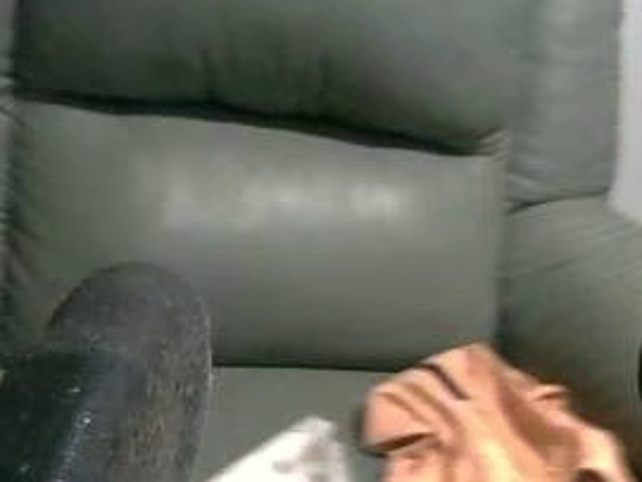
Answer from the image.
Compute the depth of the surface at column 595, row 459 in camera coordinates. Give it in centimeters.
Roughly 79.4 centimeters.
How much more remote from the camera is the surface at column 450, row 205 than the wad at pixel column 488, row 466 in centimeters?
Roughly 18.0 centimeters.
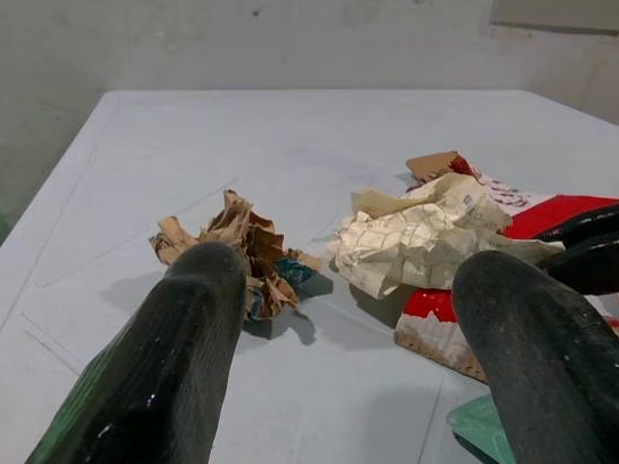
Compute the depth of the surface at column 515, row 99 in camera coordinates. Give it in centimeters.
Roughly 82.2 centimeters.
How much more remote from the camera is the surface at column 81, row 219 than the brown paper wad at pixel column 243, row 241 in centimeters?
Roughly 10.5 centimeters.
